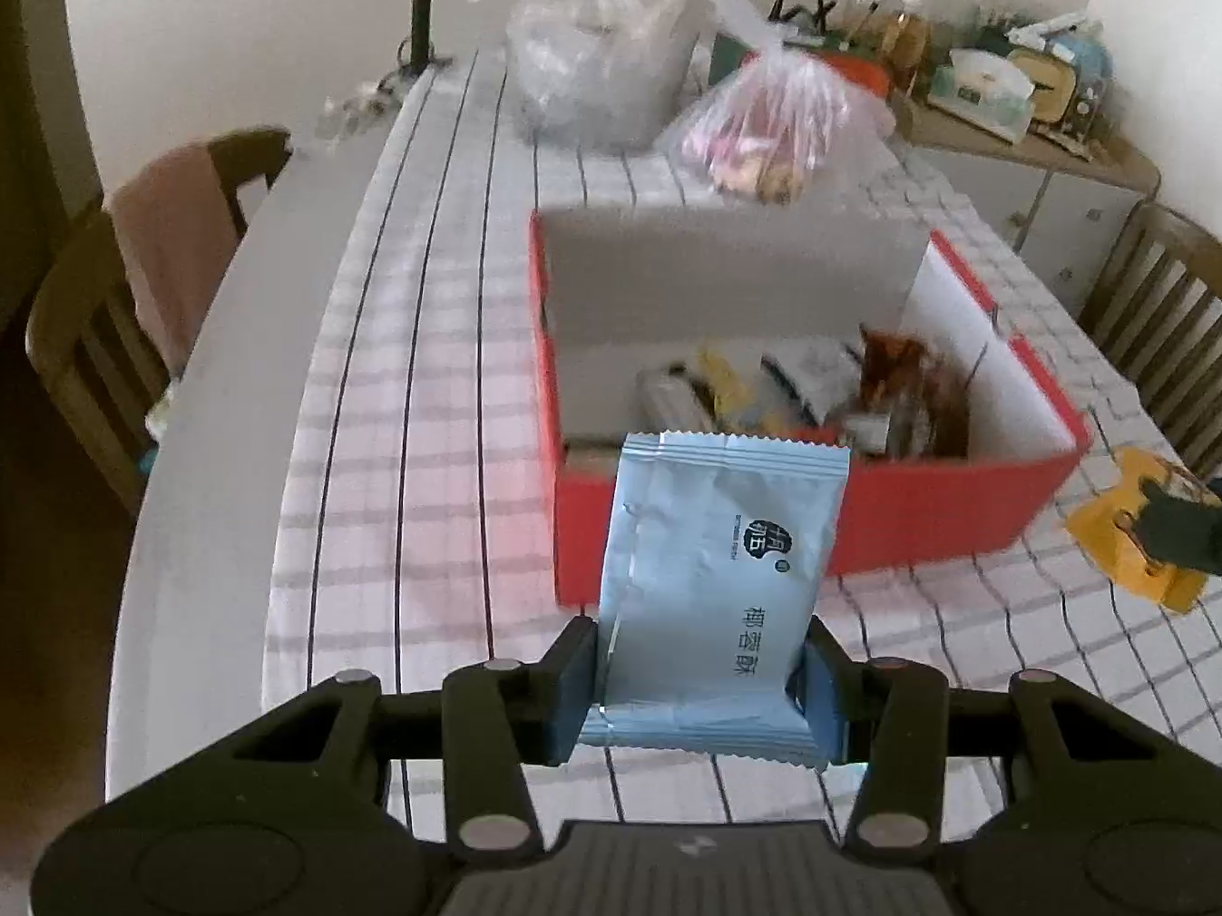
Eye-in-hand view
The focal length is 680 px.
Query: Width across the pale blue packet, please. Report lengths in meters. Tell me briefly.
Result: To grasp the pale blue packet, the gripper must open about 0.042 m.
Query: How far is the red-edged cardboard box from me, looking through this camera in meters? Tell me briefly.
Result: The depth of the red-edged cardboard box is 0.433 m.
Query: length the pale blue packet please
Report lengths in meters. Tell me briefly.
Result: Judging from the image, the pale blue packet is about 0.064 m long.
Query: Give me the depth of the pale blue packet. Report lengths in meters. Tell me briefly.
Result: The pale blue packet appears at a camera distance of 0.132 m.
